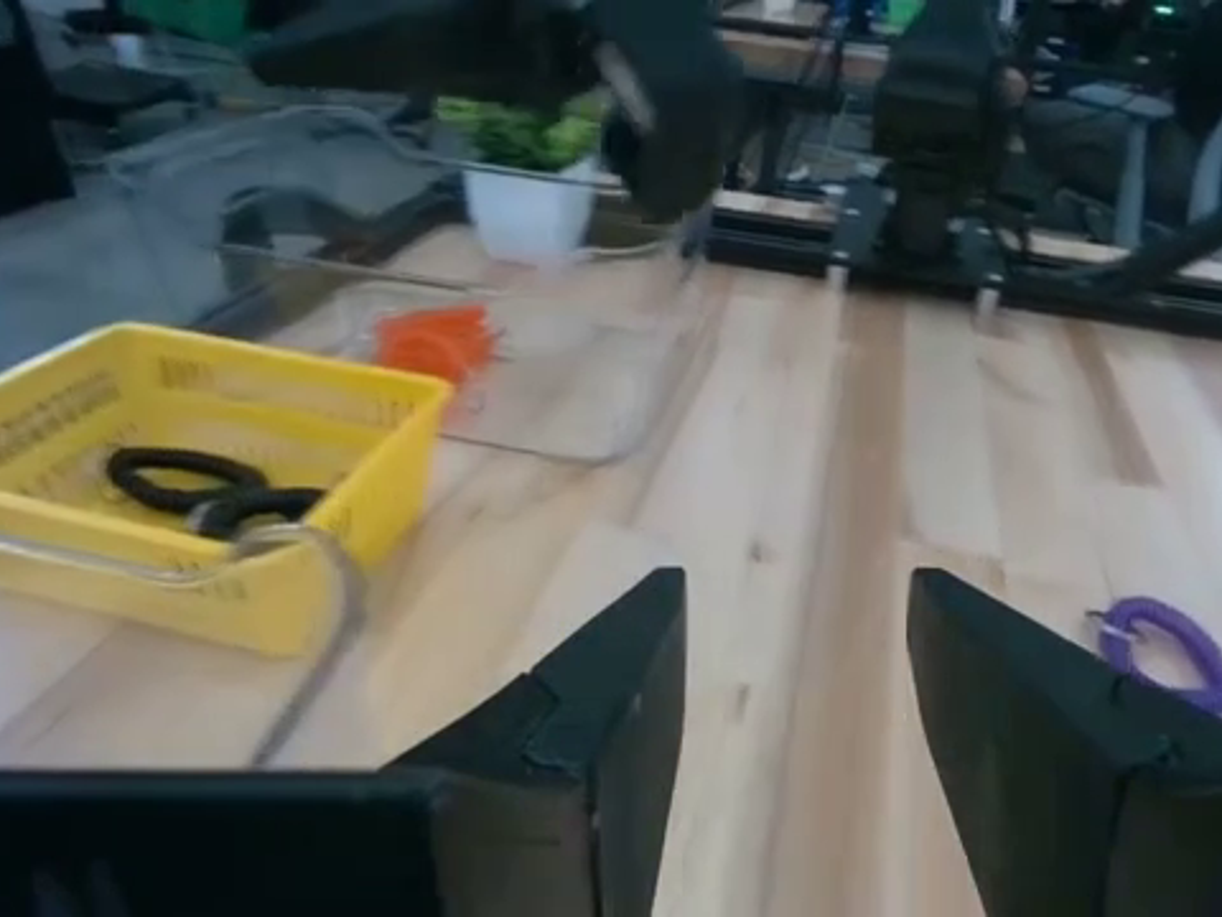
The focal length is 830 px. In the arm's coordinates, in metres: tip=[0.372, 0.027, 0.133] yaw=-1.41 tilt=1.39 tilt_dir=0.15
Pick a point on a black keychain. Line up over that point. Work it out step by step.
Black keychain: at (197, 490)
Going straight down, the gripper lands: below the image
Gap right in the image ≈ -0.224 m
Gap up in the image ≈ 0.201 m
Image right, in the arm's axes = (cos(yaw), sin(yaw)) = (cos(-1.41), sin(-1.41)) = (0.160, -0.987)
Image up, in the arm's axes = (-sin(yaw), cos(yaw)) = (0.987, 0.160)
Move = gap right × image right + gap up × image up = -0.224 × (0.160, -0.987) + 0.201 × (0.987, 0.160) = (0.163, 0.253) m
Target = tip + move = (0.372, 0.027) + (0.163, 0.253) = (0.535, 0.280) m
Distance to move = √(0.163² + 0.253²) = 0.301 m
Lined up already (within 0.02 m)? 0.301 ≥ 0.02, so no
